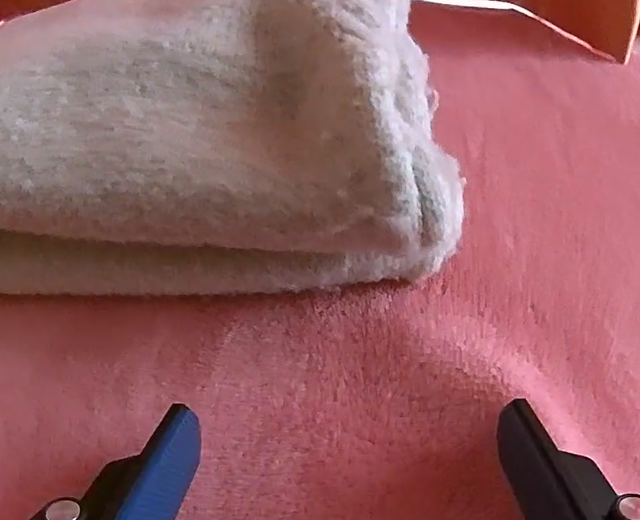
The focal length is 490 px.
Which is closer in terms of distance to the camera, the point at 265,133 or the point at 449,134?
the point at 265,133

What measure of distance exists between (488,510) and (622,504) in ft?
0.18

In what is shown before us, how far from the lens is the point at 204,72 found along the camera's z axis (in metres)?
0.16

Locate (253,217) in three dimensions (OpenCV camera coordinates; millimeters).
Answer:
(-20, -13, 143)

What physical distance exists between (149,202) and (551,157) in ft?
0.59

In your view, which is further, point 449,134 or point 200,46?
point 449,134

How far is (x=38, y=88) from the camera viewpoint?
0.16 m

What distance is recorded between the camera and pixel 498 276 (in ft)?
0.56

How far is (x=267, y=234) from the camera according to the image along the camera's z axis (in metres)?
0.14

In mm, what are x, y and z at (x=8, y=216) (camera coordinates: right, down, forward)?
(-117, -17, 158)

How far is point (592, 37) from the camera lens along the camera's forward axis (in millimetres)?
304

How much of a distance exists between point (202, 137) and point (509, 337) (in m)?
0.12

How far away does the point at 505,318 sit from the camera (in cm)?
15.7

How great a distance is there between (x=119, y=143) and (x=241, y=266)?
60 mm

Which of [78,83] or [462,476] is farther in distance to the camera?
[78,83]

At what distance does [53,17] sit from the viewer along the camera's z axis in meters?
0.20

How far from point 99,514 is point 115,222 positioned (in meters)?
0.10

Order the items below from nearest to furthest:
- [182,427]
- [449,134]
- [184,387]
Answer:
[182,427], [184,387], [449,134]

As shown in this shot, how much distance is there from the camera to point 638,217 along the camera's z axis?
18.6 cm

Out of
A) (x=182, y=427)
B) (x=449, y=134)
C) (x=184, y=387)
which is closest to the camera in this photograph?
(x=182, y=427)

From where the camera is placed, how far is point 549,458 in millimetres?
86

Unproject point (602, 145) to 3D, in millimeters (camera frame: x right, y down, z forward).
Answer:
(147, -61, 221)
